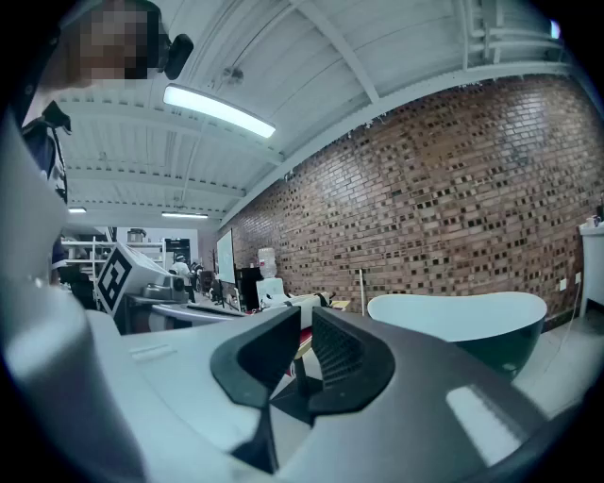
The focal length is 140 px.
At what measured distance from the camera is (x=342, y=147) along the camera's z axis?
1533 millimetres

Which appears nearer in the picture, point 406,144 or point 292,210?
point 406,144

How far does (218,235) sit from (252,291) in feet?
10.048

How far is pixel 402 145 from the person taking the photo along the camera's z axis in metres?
1.079

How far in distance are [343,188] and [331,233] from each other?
533 mm

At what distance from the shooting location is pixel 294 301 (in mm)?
644

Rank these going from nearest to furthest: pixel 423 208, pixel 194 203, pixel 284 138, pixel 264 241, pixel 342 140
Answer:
pixel 423 208 → pixel 342 140 → pixel 284 138 → pixel 264 241 → pixel 194 203

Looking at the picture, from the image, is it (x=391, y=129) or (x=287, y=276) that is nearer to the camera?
(x=391, y=129)

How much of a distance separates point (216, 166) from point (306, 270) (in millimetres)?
2467

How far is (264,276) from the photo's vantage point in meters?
2.014

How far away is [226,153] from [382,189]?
94.47 inches

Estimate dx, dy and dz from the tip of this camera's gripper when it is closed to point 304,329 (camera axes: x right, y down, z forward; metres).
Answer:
(0.009, 0.379, 0.485)

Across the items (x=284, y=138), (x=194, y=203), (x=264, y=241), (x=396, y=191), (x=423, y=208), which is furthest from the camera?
(x=194, y=203)

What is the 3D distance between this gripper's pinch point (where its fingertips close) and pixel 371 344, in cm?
6.5

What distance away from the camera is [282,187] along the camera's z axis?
88.56 inches

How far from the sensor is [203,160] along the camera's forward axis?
2038mm

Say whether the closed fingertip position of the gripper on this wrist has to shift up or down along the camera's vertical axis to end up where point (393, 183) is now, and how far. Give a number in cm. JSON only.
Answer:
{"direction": "up", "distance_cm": 55.6}

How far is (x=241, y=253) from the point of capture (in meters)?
3.269

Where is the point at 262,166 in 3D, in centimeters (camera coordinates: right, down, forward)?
(-80.6, -138.2, 258.1)

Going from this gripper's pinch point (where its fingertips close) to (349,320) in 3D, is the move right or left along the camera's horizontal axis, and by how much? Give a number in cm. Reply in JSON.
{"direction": "right", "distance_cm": 3.6}

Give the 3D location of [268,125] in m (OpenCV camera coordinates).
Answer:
(-0.382, -1.200, 1.292)

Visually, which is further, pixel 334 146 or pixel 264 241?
pixel 264 241

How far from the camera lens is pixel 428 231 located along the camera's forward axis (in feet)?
3.186

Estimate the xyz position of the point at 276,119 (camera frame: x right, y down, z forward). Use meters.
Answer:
(-0.376, -1.591, 1.591)

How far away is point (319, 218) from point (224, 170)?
2.182 m

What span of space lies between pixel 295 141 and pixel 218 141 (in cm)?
116.4

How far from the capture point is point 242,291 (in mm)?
2199
